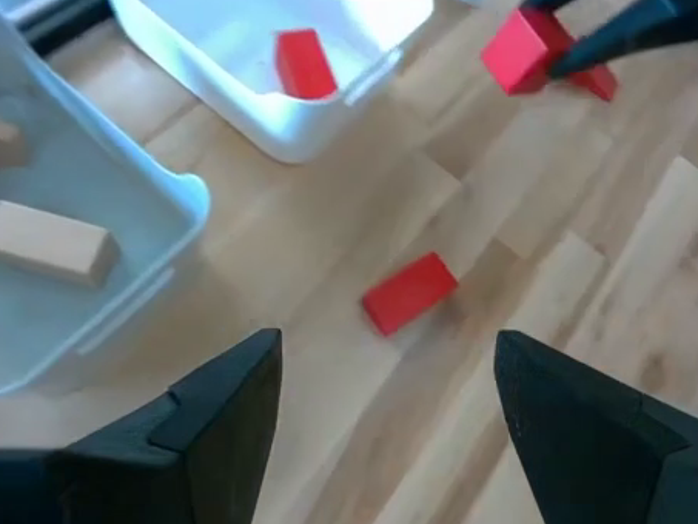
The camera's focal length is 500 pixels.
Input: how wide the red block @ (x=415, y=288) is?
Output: 3.0 cm
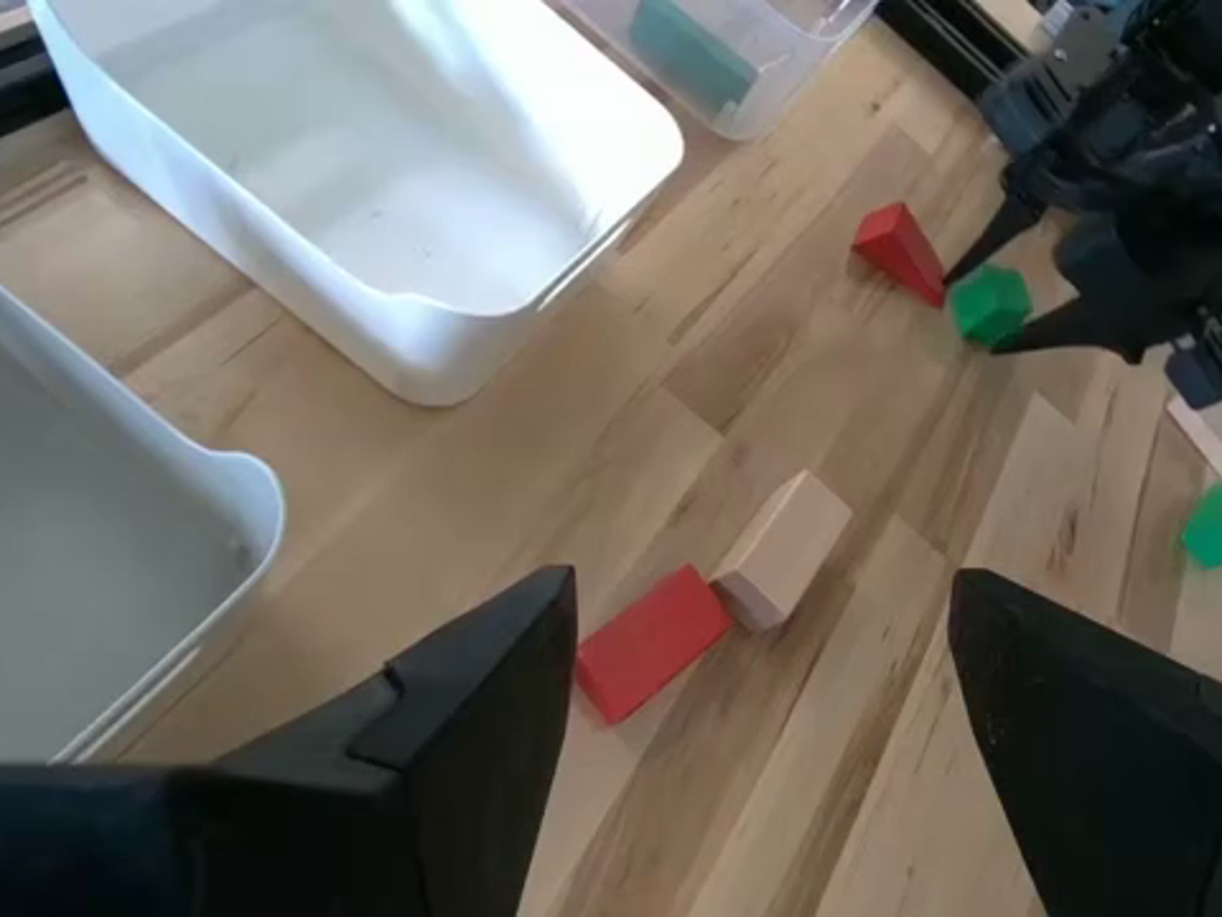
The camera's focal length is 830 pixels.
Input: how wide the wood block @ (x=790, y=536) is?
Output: 3.3 cm
